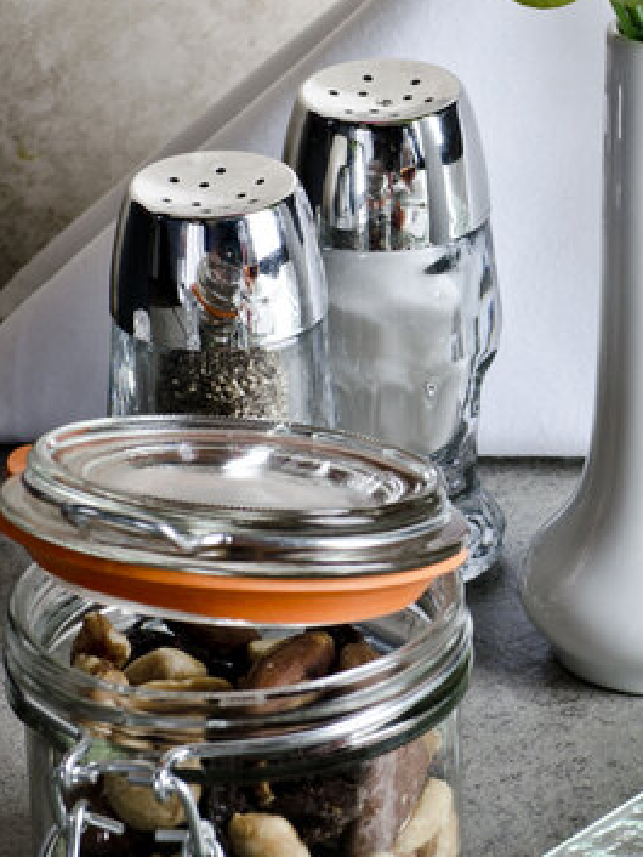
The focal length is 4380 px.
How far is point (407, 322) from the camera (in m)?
0.88
